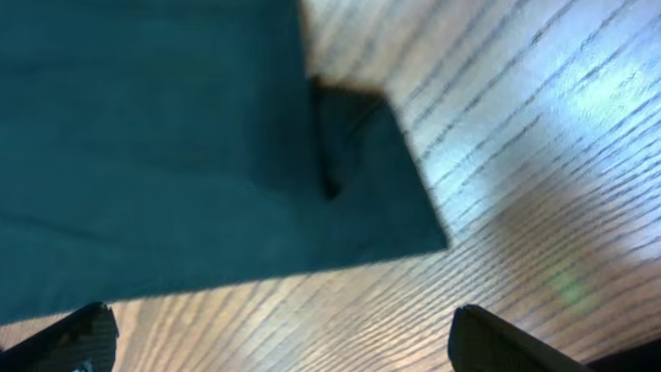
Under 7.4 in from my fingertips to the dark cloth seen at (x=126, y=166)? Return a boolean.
True

